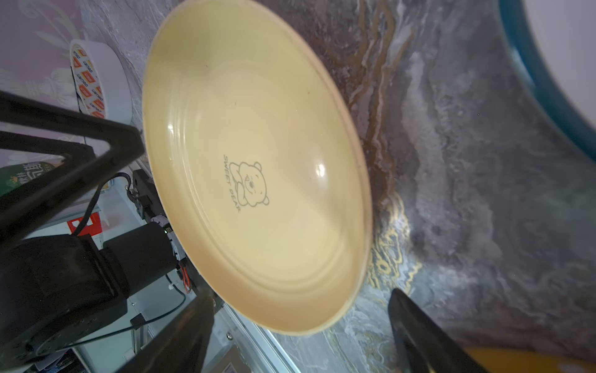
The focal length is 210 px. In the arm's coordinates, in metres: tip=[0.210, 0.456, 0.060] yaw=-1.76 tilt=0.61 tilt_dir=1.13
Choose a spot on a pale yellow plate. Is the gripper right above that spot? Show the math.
Pale yellow plate: at (255, 152)
Where the gripper would land: (335, 255)
Gap right in the picture ≈ -0.066 m
Gap up in the picture ≈ 0.051 m
Picture right, in the arm's axes = (cos(yaw), sin(yaw)) = (cos(-1.76), sin(-1.76)) = (-0.188, -0.982)
Picture up, in the arm's axes = (-sin(yaw), cos(yaw)) = (0.982, -0.188)
Move = gap right × picture right + gap up × picture up = -0.066 × (-0.188, -0.982) + 0.051 × (0.982, -0.188) = (0.062, 0.055) m
Goal = tip + move = (0.210, 0.456) + (0.062, 0.055) = (0.272, 0.511) m
Distance to move = √(0.062² + 0.055²) = 0.083 m
Lined up (within 0.02 m)? 0.083 ≥ 0.02, so no
